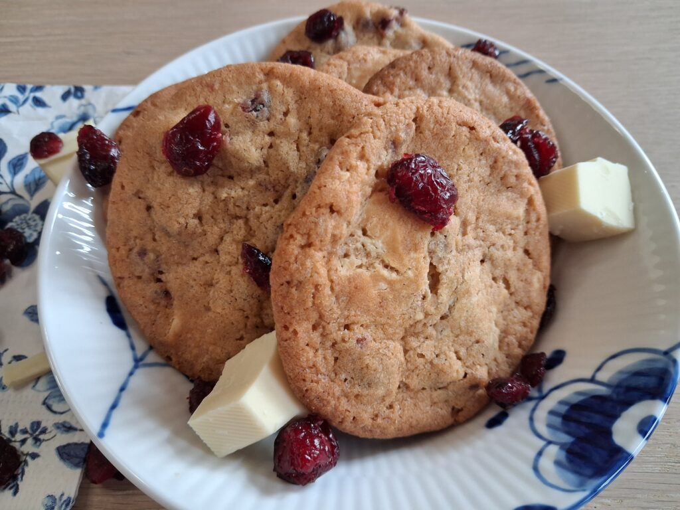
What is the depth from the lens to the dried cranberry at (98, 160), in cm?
16.8
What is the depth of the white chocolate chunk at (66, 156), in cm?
20.5
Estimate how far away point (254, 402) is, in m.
0.134
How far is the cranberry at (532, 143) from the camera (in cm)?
17.9
